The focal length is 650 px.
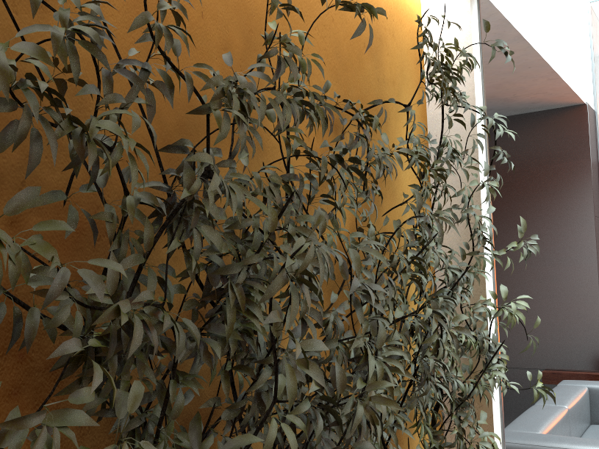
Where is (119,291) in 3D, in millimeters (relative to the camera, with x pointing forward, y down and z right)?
(1279, 131, -353)

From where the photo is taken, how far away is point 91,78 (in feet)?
4.99

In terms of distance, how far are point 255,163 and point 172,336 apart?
62cm

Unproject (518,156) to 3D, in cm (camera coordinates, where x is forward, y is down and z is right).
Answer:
(615, -64, 207)

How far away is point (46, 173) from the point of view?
140cm

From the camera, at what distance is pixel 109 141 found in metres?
1.30

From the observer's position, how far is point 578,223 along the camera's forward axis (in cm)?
584

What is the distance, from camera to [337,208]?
1840mm

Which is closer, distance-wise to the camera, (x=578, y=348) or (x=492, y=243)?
(x=492, y=243)

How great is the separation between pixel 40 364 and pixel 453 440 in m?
2.32

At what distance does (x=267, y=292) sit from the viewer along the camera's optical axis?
1.15 m

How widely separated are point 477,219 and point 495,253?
277 millimetres

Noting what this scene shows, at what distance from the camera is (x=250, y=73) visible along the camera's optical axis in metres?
1.45

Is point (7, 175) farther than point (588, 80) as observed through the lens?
No

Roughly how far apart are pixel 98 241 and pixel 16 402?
15.3 inches

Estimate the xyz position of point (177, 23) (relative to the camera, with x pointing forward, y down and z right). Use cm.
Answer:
(141, -43, -26)

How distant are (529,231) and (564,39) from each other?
177cm

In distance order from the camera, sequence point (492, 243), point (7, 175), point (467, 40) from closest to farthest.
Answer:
point (7, 175), point (492, 243), point (467, 40)

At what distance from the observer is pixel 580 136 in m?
5.85

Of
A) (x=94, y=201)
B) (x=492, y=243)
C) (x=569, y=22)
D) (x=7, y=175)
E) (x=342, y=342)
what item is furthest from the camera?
(x=569, y=22)

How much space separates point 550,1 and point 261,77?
4118 mm

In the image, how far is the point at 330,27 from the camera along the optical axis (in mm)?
2495

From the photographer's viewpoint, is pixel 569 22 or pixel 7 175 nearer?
pixel 7 175
